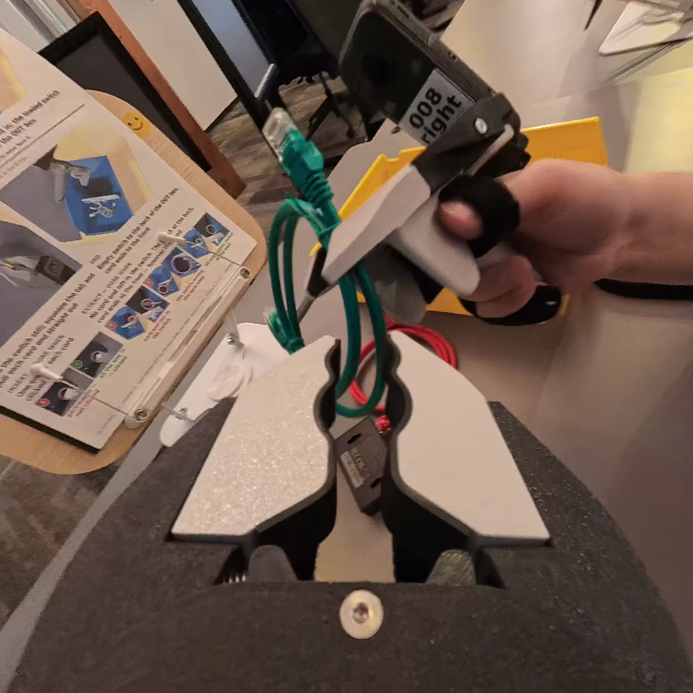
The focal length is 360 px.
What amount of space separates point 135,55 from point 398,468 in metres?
3.298

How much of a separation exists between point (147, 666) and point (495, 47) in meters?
1.231

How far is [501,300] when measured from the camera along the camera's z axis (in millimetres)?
202

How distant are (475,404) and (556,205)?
14.6 centimetres

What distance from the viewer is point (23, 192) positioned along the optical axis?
34.7 centimetres

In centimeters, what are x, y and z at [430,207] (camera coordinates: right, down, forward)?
(3.7, -5.9, 15.5)

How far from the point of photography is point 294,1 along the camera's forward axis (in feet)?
3.606

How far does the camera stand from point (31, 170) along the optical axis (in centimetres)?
35.2

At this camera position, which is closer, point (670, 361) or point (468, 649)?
point (468, 649)

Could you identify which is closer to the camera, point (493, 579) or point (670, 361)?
point (493, 579)

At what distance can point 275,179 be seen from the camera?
9.730 ft

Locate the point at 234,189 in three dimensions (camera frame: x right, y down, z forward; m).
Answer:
(-0.894, -1.271, 3.073)

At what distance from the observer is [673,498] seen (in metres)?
0.247

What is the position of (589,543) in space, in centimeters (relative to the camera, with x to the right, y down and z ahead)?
(4.3, 3.5, 5.9)

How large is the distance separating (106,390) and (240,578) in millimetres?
366

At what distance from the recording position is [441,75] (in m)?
0.203

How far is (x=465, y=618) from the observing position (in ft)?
0.153

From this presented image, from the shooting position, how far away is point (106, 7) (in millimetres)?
2310

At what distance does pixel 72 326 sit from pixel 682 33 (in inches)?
39.57

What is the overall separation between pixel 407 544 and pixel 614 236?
8.74 inches

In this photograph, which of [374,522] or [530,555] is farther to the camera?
[374,522]
